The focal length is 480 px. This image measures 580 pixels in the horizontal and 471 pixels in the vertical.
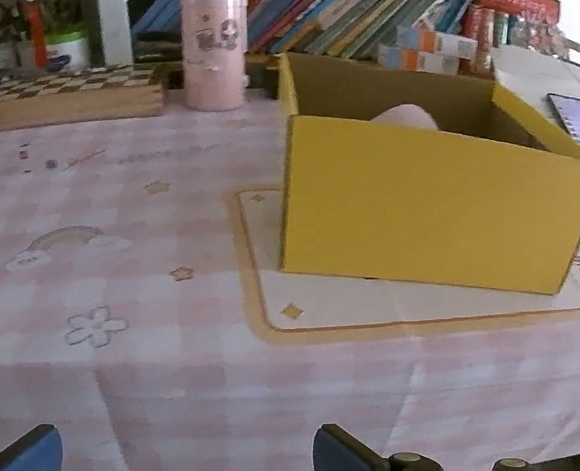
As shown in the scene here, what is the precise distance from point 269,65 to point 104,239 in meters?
0.44

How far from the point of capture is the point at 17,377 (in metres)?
0.26

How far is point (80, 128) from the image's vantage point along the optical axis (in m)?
0.59

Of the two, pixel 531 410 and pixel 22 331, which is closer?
pixel 22 331

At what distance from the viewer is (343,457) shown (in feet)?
0.35

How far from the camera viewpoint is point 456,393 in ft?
1.03

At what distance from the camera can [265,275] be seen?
1.136ft

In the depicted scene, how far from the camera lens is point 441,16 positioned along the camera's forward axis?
0.84 meters

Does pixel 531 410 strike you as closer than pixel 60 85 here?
Yes

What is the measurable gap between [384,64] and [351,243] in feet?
2.01

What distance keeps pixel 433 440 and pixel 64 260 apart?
318 mm

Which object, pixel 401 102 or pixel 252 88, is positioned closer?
pixel 401 102

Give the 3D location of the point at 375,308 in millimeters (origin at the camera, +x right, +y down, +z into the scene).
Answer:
(59, 48, 327)

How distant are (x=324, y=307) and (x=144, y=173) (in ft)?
0.83

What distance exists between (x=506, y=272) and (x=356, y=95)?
23.6 centimetres

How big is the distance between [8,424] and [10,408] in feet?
0.07

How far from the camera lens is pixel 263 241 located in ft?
1.26

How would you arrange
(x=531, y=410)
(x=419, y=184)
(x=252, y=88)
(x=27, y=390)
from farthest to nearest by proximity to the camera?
(x=252, y=88)
(x=531, y=410)
(x=419, y=184)
(x=27, y=390)

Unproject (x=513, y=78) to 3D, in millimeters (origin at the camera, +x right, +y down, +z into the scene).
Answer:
(375, -266, 713)

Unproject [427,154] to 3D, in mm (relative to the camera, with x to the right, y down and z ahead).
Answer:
(88, -53, 299)

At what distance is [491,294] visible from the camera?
13.98 inches

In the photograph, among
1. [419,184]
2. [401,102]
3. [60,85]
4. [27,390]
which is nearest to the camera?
[27,390]

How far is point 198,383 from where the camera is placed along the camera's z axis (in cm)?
27.6
